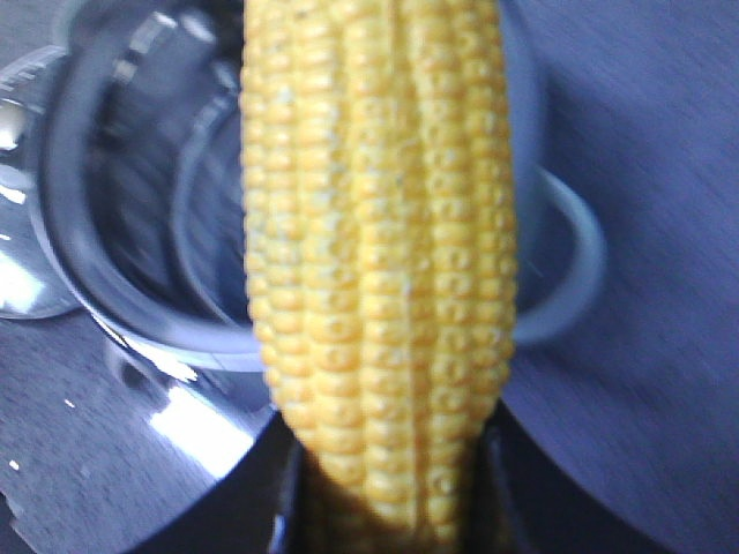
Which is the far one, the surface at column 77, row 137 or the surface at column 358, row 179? surface at column 77, row 137
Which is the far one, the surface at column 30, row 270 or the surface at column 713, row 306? surface at column 30, row 270
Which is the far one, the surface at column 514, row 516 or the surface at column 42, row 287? surface at column 42, row 287
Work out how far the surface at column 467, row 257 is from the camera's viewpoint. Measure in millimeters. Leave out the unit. 79
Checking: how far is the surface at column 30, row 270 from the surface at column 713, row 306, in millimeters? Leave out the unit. 446
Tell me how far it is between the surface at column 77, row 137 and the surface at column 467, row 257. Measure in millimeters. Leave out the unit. 285
